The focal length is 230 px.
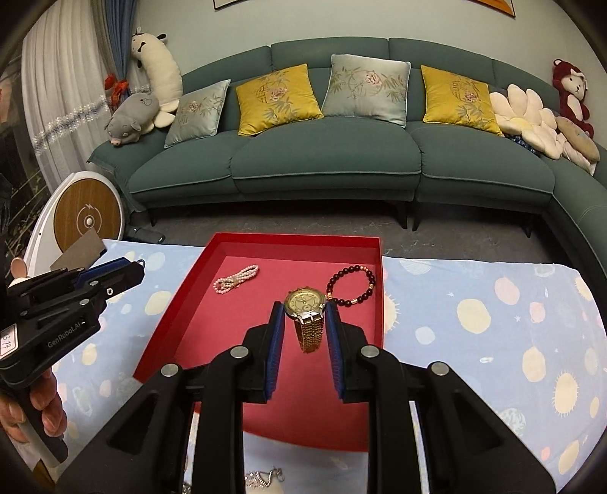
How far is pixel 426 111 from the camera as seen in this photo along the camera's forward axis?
34.58 inches

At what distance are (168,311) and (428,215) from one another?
3.549 ft

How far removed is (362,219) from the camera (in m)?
1.03

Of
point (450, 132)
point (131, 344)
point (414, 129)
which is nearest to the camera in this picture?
point (131, 344)

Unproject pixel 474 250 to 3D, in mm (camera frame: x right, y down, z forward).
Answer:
(710, 18, 781)

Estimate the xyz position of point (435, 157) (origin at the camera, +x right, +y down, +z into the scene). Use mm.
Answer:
(448, -301, 664)

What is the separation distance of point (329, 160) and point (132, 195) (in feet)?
3.57

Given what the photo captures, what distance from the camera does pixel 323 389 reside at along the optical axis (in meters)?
0.20

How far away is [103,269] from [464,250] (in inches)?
41.20

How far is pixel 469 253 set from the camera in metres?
0.78

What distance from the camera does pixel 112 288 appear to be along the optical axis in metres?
0.12

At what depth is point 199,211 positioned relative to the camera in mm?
1306

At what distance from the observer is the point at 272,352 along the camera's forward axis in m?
0.08

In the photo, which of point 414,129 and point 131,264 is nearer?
point 131,264

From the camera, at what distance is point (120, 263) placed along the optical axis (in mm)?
149

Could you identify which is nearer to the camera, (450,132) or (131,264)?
(131,264)

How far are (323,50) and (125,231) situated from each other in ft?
5.28
